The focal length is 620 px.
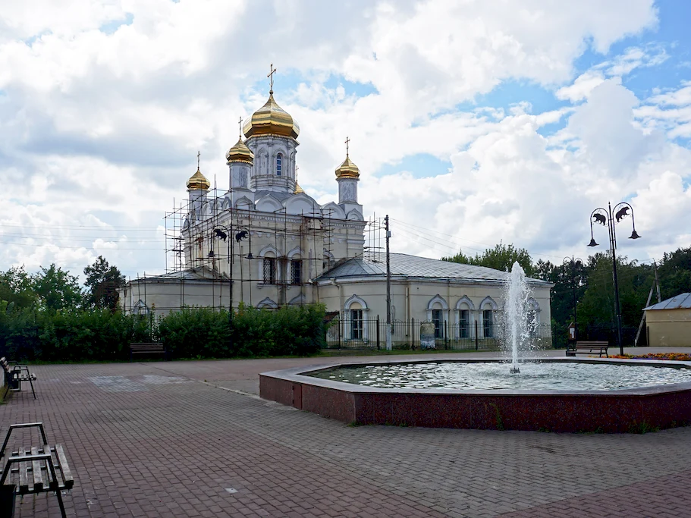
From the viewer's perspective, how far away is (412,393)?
8.09 meters

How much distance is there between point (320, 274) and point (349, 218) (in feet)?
15.0

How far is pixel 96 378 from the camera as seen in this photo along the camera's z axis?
15.7 meters

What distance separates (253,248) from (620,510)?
3064 centimetres

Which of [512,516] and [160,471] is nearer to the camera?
[512,516]

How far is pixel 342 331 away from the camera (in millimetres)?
32406

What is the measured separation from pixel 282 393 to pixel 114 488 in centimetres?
507

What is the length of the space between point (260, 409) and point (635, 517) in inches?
256

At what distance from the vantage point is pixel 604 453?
258 inches

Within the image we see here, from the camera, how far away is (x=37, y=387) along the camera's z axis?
1368 cm

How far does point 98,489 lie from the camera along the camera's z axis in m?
5.51

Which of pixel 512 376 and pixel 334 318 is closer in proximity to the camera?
pixel 512 376

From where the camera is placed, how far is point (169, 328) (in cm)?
2344

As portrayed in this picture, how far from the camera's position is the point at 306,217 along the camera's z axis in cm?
3603

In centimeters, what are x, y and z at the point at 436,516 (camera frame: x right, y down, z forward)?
(70, 197, 472)

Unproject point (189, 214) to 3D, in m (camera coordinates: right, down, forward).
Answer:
(-10.15, -2.91, 40.07)

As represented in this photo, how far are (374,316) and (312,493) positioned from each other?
26230 mm

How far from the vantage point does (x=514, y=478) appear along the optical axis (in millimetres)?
5659

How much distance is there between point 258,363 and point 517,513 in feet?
56.2

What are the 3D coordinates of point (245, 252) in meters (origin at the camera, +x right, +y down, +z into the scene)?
(-5.54, -0.34, 34.13)

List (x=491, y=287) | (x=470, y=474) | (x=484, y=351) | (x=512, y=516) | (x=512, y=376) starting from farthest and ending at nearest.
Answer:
1. (x=491, y=287)
2. (x=484, y=351)
3. (x=512, y=376)
4. (x=470, y=474)
5. (x=512, y=516)

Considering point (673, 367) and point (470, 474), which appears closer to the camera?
point (470, 474)

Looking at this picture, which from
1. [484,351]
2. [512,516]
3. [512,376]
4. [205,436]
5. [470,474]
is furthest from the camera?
[484,351]
